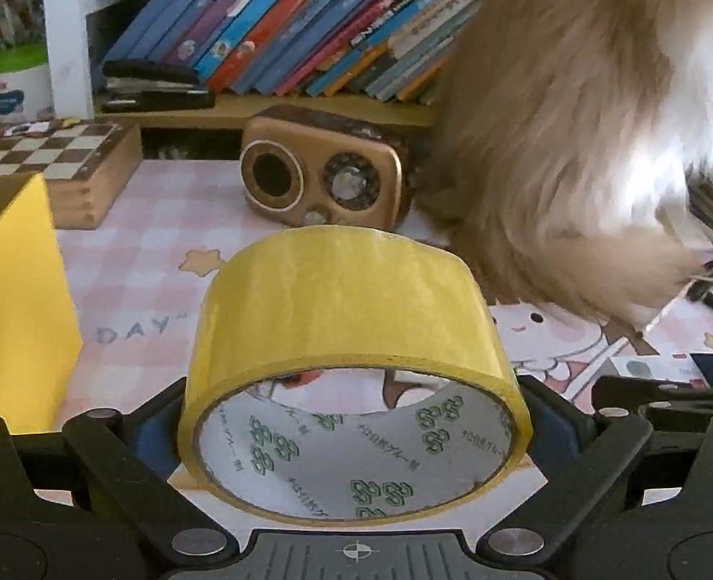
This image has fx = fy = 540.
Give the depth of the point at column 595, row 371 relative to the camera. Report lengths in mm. It's about 330mm away.
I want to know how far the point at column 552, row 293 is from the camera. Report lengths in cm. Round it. The point at column 552, row 293 sits about 39cm away.
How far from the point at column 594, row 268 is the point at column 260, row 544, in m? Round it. They're about 0.38m apart.
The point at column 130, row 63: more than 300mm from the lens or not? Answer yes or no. Yes.
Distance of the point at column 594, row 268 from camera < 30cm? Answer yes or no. No.
